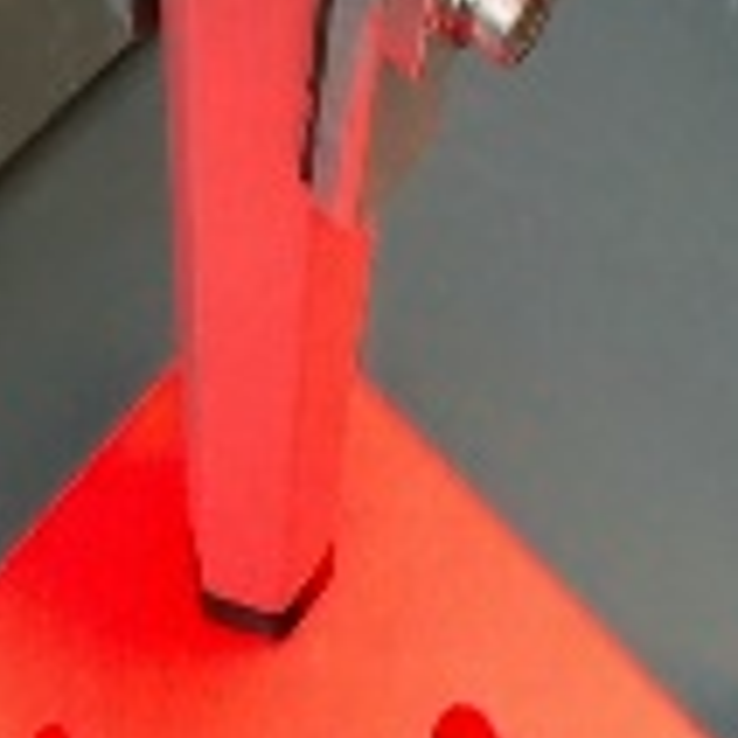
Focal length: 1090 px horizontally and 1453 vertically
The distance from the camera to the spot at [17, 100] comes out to 335 mm.
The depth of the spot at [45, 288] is 330 mm.
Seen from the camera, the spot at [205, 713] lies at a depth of 240 mm.
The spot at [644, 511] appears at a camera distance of 333 mm.
